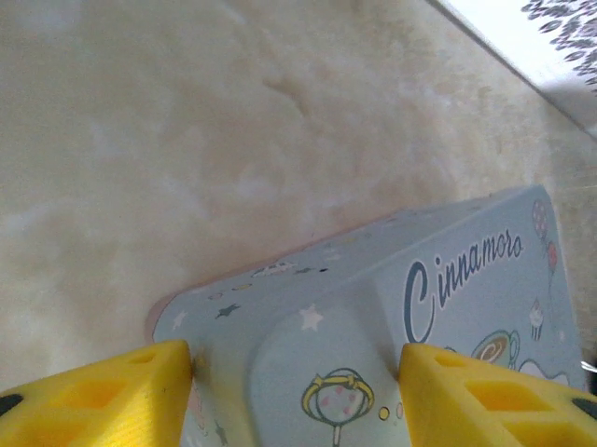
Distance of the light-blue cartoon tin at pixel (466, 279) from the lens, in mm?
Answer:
Around 120 mm.
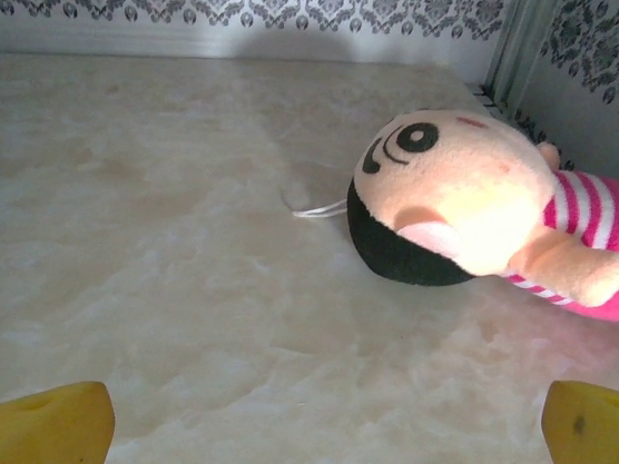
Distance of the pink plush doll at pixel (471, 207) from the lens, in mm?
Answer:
Around 195 mm.
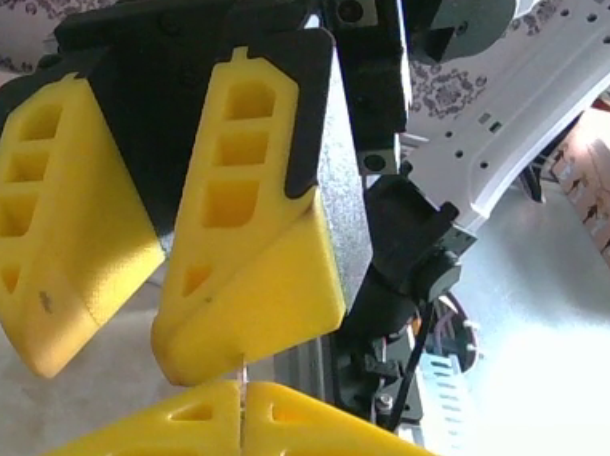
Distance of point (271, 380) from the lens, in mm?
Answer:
Around 500 mm.
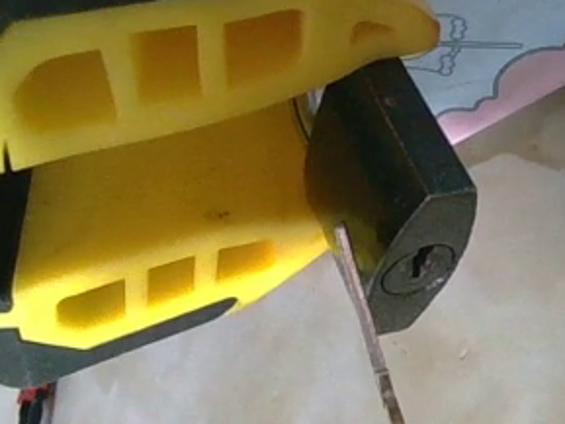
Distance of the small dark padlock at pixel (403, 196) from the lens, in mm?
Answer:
Around 90 mm.
